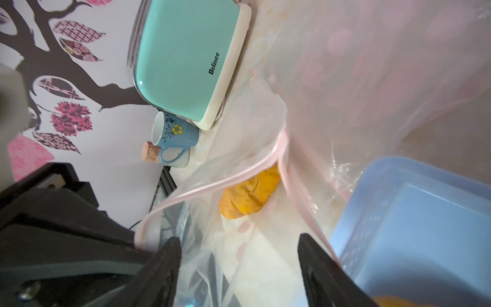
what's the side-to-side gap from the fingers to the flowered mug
16.1 centimetres left

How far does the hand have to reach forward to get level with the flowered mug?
32.7 centimetres

